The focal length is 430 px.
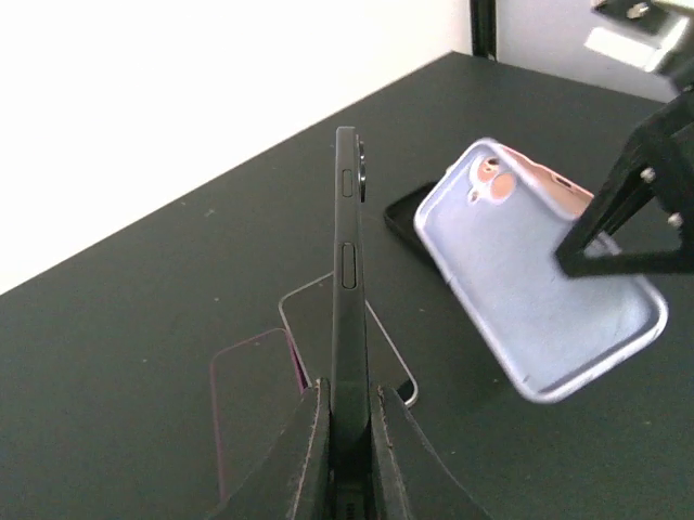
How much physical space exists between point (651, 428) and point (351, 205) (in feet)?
0.826

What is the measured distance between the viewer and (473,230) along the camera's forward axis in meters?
0.262

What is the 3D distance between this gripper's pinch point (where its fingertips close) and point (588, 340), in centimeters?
15.3

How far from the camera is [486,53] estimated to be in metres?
0.708

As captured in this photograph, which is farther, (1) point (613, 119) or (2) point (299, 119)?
(2) point (299, 119)

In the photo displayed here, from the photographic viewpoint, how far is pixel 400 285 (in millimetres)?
379

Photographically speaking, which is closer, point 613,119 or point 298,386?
point 298,386

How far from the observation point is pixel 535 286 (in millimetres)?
225

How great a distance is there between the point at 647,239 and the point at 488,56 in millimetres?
491

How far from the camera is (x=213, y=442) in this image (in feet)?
1.037

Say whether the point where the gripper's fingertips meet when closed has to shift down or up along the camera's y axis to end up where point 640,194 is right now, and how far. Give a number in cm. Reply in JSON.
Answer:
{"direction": "up", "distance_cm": 6.4}

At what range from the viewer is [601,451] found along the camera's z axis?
0.252 meters

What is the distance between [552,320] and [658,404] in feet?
0.383

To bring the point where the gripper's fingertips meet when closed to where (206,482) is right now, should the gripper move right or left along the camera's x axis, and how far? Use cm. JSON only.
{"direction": "left", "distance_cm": 10.0}

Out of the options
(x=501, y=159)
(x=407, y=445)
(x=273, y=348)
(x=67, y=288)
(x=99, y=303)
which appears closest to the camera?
(x=407, y=445)

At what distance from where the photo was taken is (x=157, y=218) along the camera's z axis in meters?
0.560

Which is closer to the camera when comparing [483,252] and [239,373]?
[483,252]

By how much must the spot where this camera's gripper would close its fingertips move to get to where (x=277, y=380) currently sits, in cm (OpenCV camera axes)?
(-5.6, 5.9, 23.7)

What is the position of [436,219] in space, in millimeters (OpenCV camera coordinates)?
(60, -29, 287)

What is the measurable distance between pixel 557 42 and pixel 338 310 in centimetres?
68.1

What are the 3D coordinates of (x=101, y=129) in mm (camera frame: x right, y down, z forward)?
(-291, -158, 498)

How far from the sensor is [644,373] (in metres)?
0.276

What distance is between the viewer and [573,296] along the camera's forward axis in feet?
0.685

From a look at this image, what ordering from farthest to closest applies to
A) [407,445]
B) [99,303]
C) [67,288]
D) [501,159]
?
1. [67,288]
2. [99,303]
3. [501,159]
4. [407,445]

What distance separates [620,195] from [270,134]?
51.2 cm

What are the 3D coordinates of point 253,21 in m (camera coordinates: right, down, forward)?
(-0.117, -0.299, 0.522)

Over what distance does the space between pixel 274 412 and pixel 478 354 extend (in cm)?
15.7
